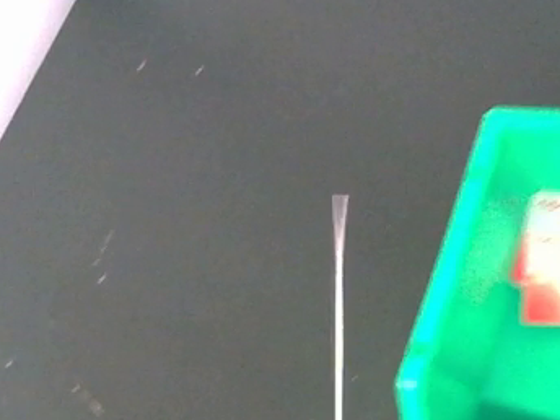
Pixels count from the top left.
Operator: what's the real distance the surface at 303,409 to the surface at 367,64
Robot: 257 millimeters
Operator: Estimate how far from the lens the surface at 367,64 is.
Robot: 482 millimeters
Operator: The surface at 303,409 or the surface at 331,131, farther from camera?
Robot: the surface at 331,131
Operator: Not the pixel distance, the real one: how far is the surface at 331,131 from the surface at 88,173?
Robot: 265 millimeters
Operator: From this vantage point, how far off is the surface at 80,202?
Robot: 605 millimeters
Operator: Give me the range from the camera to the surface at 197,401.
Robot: 427 millimeters
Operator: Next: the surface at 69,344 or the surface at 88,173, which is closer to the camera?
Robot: the surface at 69,344
